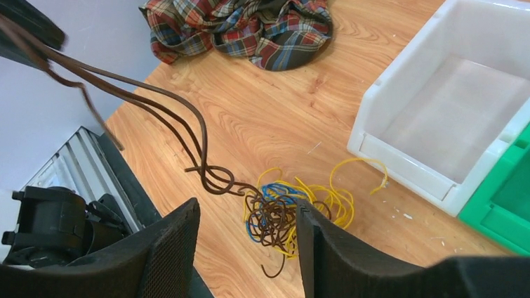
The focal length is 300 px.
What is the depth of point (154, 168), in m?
0.48
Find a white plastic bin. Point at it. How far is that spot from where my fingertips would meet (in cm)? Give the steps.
Where the fingertips would meet: pixel (248, 206), depth ~ 14.9 cm
White plastic bin: pixel (468, 82), depth ~ 32.7 cm
Forward = object depth - fingertip depth = 32.7 - 14.9 = 17.8 cm
Right of the fingertips ~ 23.4 cm
Down from the fingertips ~ -11.2 cm
Straight-line distance = sqrt(forward**2 + right**2 + down**2) = sqrt(17.8**2 + 23.4**2 + (-11.2)**2) = 31.5 cm
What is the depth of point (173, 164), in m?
0.47
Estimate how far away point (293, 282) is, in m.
0.32
